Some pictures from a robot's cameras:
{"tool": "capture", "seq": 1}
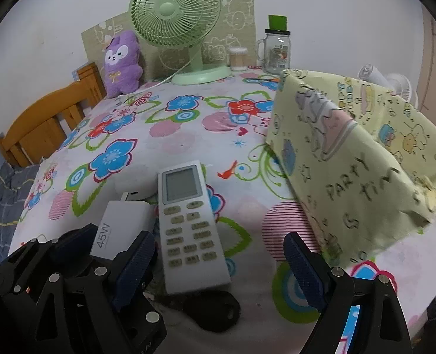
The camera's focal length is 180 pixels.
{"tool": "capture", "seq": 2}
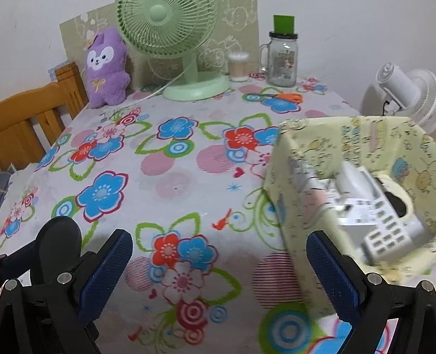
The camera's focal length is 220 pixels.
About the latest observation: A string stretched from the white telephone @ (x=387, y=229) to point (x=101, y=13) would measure seventy-five centimetres.
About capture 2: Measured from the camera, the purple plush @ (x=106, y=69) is forty-five centimetres away.
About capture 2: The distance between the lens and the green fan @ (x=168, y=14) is thirty centimetres.
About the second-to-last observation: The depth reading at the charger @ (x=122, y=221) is thirteen centimetres.
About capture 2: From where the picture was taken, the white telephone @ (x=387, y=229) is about sixteen centimetres away.
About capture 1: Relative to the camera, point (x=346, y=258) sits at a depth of eight centimetres.
